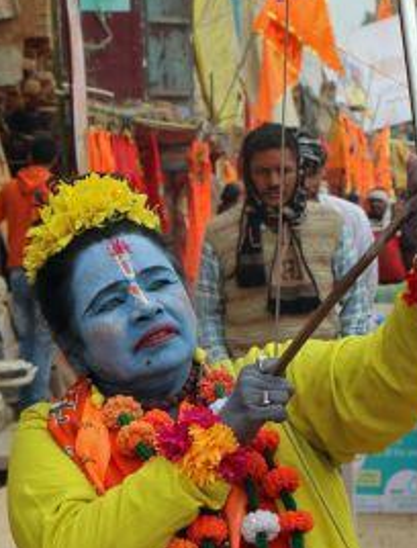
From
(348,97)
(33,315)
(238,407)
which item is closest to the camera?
(238,407)

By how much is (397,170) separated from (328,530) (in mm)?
40237

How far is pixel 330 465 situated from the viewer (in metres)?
2.82

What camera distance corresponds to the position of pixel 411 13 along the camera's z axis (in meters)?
2.51

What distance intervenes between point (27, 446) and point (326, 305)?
2.04 feet

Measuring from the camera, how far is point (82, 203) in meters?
2.84

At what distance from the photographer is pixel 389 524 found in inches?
354

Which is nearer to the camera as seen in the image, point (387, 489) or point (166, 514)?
point (166, 514)

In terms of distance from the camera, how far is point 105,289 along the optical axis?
2.74m

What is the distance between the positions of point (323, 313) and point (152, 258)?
0.48 metres

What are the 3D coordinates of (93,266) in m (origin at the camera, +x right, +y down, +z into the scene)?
(-0.18, -0.01, 2.77)

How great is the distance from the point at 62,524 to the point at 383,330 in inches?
21.0

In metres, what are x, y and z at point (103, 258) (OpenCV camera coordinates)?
(-0.16, -0.02, 2.77)

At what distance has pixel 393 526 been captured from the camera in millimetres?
8939

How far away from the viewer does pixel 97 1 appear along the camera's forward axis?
89.1 feet

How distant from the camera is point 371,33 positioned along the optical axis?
675 inches

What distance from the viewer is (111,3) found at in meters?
27.1

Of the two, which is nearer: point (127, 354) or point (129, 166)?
point (127, 354)

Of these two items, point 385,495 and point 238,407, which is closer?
point 238,407

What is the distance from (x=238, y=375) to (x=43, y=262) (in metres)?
0.41

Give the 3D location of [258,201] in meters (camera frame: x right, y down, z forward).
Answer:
(0.16, -0.23, 5.72)

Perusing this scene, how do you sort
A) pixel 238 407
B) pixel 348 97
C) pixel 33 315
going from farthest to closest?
pixel 348 97 > pixel 33 315 > pixel 238 407

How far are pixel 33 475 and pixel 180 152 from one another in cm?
2299
